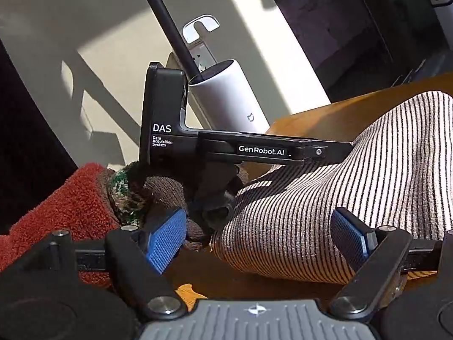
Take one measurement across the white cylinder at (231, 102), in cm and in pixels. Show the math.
Real size ≈ 9.8 cm
Edges: (206, 115), (252, 92)
Size in the image = √((252 - 206)² + (115 - 92)²) = 51 px
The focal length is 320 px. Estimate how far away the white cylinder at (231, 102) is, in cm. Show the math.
Depth = focal length · real size / size in the image = 320 · 9.8 / 51 = 61.5 cm
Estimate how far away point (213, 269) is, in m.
0.32
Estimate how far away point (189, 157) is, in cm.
24.9
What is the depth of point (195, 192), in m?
0.25
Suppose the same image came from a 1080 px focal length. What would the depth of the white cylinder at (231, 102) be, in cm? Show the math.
Depth = focal length · real size / size in the image = 1080 · 9.8 / 51 = 207.5 cm
